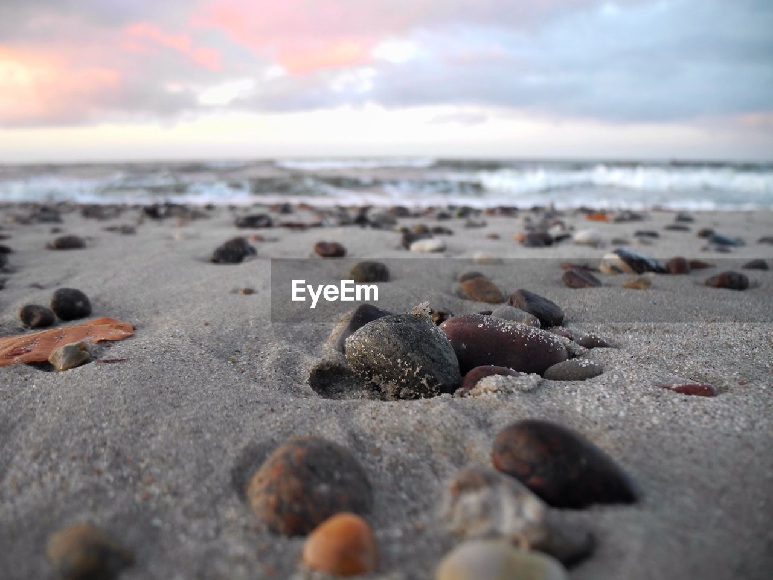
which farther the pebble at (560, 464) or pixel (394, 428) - pixel (394, 428)
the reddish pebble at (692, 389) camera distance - 26.7 centimetres
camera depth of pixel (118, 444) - 23.4 centimetres
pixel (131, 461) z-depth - 22.6 centimetres
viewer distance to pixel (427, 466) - 22.8 centimetres
